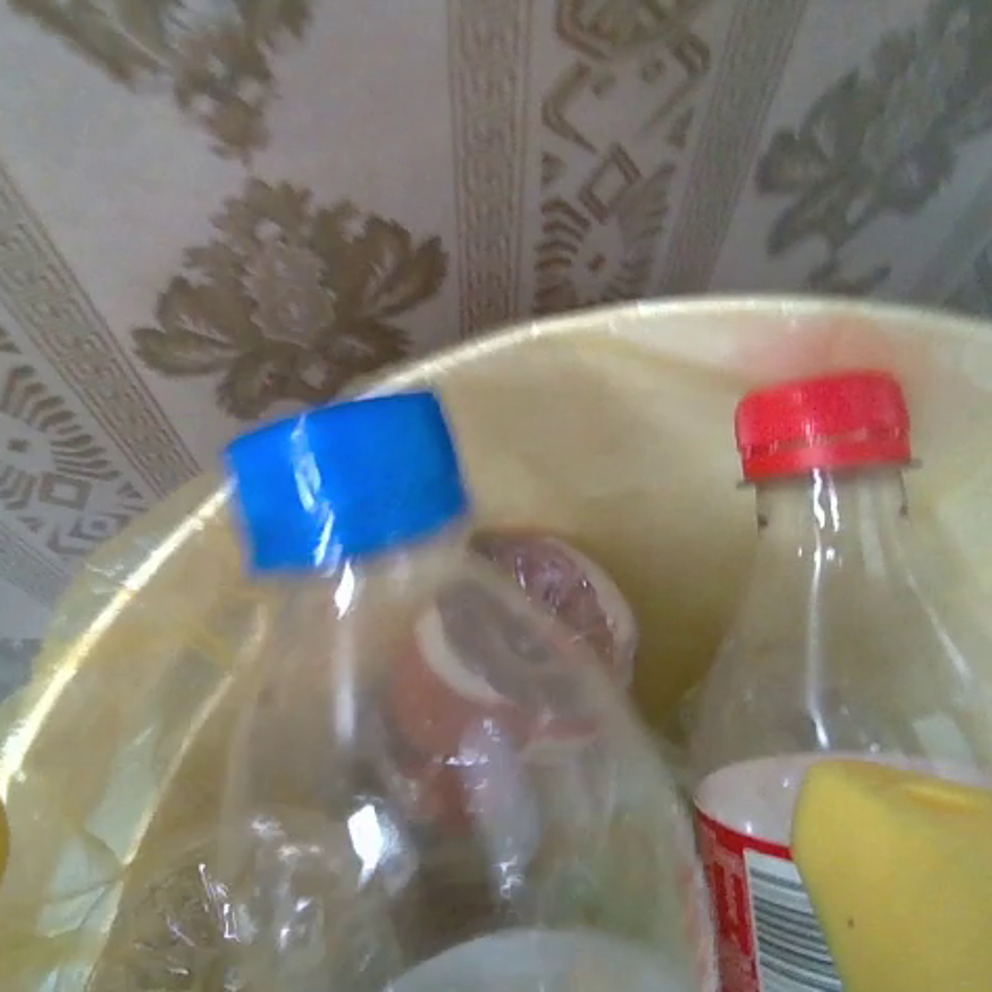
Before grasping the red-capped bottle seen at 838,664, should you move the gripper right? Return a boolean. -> true
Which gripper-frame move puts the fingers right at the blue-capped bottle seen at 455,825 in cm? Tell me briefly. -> 0.9 centimeters right, 2.2 centimeters down and 1.7 centimeters forward, gripper frame.
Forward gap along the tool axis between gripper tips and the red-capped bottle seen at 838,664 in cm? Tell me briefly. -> Still 5.1 centimeters.
